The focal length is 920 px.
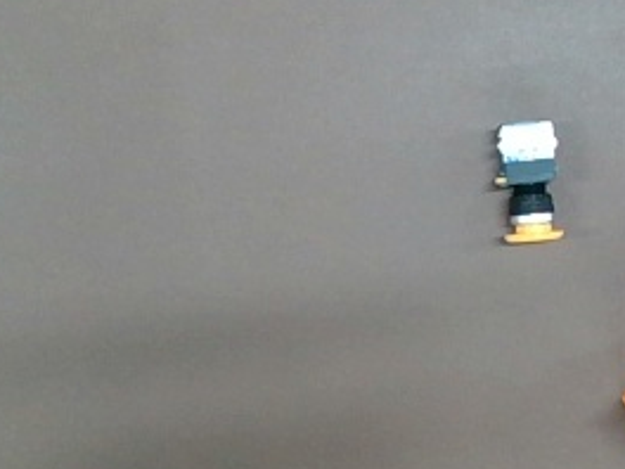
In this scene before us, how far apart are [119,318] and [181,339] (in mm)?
45

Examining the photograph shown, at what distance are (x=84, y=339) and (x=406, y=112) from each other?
0.27 m

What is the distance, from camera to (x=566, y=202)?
23.59 inches

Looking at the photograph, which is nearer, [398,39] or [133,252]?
[398,39]

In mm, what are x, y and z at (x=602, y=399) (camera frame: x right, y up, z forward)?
(200, -114, 609)

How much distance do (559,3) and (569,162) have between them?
0.10m

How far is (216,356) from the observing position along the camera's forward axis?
0.64 meters

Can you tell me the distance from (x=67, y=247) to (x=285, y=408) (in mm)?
185

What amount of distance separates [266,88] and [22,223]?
7.53 inches

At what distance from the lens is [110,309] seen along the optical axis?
0.65 metres

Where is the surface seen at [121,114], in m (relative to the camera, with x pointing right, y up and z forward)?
(-0.125, 0.079, 0.636)

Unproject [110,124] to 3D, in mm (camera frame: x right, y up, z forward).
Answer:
(-133, 73, 637)

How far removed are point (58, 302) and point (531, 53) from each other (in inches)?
14.27

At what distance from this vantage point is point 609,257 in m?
0.60

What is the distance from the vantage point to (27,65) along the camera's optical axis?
25.21 inches

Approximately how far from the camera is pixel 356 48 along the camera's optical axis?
1.999ft

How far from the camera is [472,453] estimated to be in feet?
2.05

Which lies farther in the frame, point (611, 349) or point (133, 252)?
point (133, 252)

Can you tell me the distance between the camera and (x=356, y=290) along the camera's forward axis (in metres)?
0.62

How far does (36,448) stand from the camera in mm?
666
